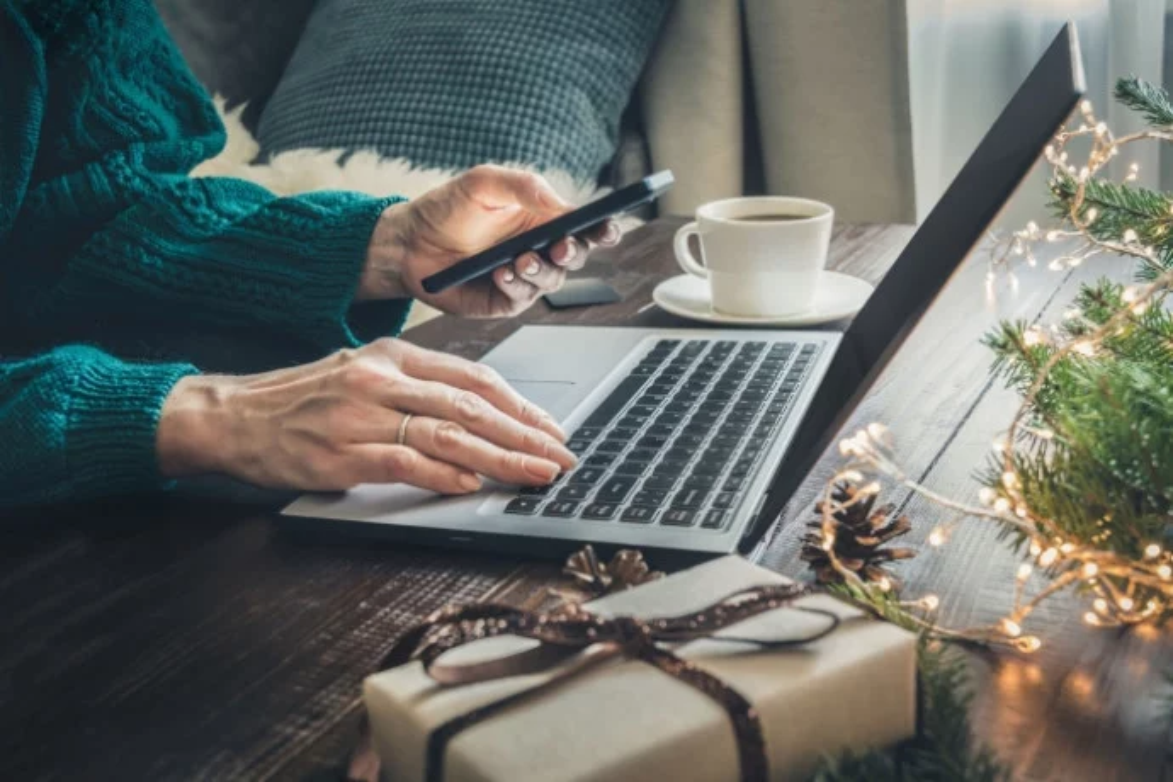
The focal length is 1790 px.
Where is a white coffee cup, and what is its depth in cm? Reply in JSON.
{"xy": [759, 254], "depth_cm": 110.6}
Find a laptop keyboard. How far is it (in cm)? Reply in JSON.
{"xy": [675, 436], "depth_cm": 91.1}
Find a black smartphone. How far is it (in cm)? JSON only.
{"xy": [551, 232], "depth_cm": 104.4}
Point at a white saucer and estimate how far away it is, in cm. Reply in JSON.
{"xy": [823, 310], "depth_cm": 111.8}
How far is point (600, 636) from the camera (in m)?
0.675
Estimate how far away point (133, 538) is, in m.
0.886
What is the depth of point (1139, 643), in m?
0.741
